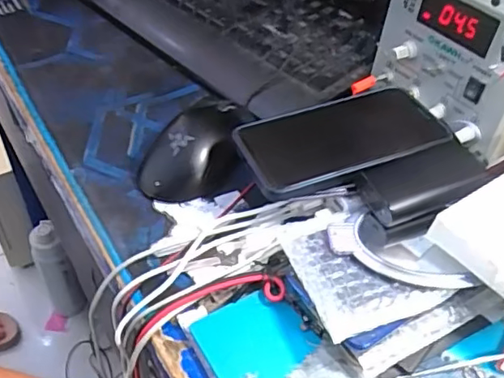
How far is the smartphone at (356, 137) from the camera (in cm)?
42.3
